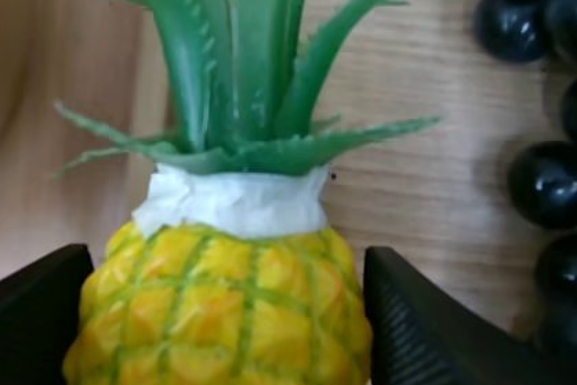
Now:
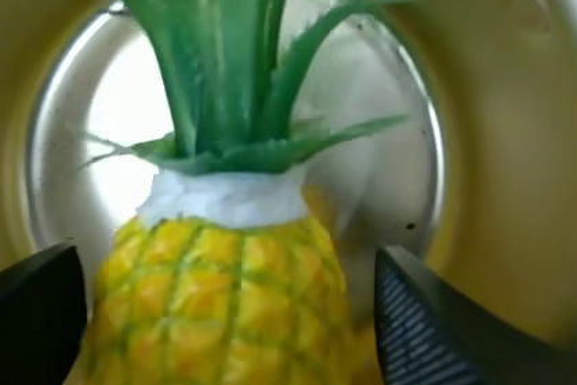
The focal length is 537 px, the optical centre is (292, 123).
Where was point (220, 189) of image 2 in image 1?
moved
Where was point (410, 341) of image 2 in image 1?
on the gripper
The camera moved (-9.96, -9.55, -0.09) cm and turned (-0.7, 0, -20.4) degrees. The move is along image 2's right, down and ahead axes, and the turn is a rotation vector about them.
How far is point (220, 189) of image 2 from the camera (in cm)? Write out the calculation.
Same point in image 1: it moved, so can't triangulate
Depth ≈ 9.8 cm
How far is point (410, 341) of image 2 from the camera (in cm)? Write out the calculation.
Same point in image 1: it moves with the camera, so can't triangulate
Depth ≈ 9.1 cm
